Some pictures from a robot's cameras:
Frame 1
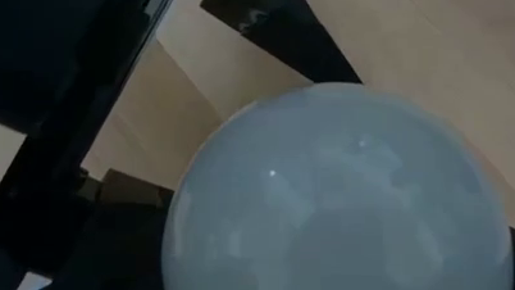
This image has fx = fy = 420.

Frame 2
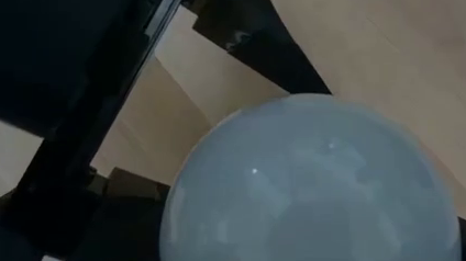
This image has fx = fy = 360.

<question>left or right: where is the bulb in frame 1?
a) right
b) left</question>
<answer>a) right</answer>
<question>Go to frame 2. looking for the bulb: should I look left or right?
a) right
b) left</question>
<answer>a) right</answer>
